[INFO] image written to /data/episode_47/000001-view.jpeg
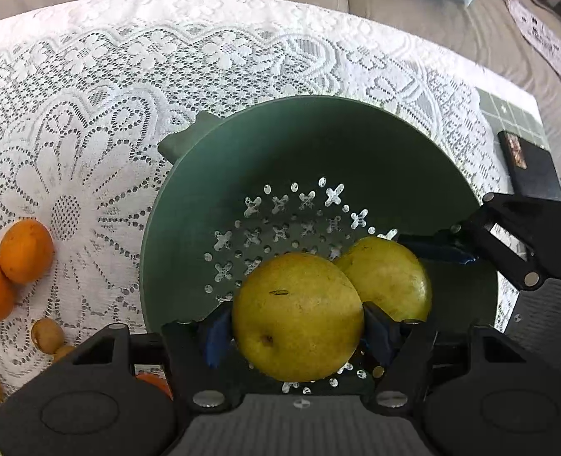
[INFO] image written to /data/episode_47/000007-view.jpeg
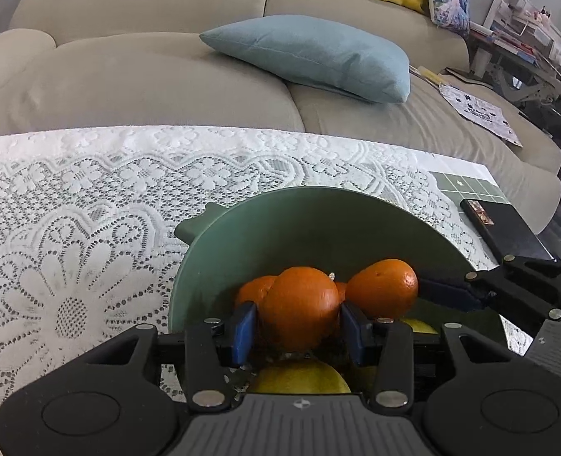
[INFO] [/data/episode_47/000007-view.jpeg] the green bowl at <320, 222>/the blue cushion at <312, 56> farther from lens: blue cushion
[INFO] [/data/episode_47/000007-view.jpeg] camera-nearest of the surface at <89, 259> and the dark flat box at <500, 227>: surface at <89, 259>
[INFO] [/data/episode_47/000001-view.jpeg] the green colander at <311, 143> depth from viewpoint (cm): 19.2
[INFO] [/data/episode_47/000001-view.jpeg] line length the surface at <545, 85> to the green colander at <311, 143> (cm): 71.9
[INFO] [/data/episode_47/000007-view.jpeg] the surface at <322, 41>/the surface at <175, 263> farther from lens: surface at <322, 41>
